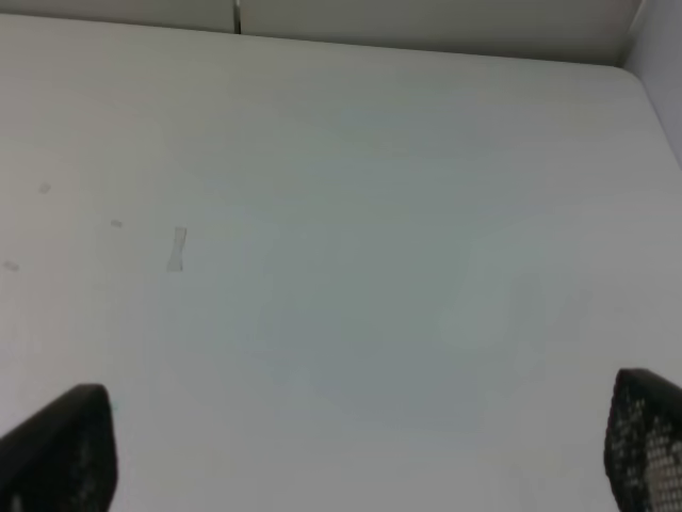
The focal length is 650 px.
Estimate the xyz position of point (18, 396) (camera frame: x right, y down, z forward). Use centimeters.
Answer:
(-19.5, 8.3, 39.2)

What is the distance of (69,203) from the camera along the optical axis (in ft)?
1.62

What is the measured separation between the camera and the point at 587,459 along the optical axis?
0.40 metres

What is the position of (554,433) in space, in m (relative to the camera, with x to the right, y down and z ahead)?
(0.131, 0.111, 0.409)

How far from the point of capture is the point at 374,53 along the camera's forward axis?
65.8 cm

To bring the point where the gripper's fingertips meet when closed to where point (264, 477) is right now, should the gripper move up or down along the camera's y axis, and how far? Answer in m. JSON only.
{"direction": "down", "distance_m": 0.097}

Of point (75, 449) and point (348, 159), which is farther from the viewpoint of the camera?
point (348, 159)

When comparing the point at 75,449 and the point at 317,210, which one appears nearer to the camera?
the point at 75,449

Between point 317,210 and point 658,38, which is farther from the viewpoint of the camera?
point 658,38

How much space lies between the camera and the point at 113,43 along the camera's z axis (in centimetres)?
62.5

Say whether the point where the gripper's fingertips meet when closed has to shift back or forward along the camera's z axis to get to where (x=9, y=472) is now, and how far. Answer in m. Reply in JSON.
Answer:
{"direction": "back", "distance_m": 0.029}

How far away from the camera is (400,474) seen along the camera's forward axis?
15.06 inches

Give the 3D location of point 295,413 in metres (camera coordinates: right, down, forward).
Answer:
(-0.030, 0.097, 0.401)

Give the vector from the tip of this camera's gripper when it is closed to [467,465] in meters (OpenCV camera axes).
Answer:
(0.071, 0.095, 0.269)

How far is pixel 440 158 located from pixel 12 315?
0.35 metres

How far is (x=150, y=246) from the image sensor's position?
0.47 m

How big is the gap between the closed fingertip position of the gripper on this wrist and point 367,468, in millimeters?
279

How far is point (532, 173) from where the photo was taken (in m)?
0.57

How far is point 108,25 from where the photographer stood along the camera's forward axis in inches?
25.33

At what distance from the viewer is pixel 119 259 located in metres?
0.46

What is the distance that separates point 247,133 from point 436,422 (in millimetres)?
298

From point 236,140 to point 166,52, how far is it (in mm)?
140

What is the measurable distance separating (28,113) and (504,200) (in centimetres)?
40.5

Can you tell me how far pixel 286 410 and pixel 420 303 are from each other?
0.412 feet

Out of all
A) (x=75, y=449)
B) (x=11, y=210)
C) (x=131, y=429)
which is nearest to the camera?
(x=75, y=449)

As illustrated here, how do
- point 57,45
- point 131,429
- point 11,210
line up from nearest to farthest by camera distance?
point 131,429 < point 11,210 < point 57,45

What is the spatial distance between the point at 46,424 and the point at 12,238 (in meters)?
0.41
